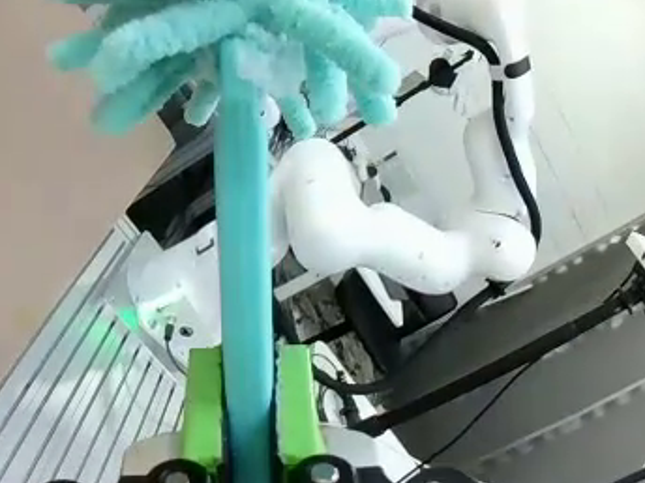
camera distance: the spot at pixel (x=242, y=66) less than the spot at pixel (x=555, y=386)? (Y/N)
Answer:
Y
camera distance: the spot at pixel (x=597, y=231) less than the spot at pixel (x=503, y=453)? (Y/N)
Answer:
N
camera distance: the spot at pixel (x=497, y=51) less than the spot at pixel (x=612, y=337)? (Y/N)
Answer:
Y
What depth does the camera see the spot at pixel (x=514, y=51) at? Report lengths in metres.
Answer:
0.97
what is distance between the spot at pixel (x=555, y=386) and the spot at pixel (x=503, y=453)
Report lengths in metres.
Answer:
0.47
